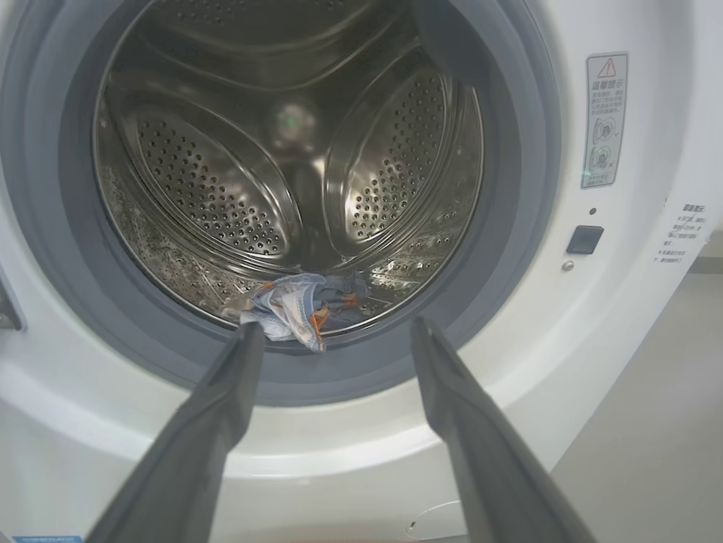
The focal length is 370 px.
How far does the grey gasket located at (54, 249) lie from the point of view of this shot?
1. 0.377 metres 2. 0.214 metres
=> 2.
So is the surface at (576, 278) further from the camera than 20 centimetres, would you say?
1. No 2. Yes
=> 2.
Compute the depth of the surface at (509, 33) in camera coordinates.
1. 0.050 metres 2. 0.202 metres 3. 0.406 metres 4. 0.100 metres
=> 2.
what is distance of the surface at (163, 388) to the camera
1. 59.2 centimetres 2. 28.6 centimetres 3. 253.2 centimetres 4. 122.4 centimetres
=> 2.
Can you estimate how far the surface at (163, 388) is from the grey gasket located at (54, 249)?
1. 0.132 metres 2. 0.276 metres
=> 1.
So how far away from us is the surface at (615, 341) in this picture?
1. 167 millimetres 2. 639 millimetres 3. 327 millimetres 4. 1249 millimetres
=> 3.
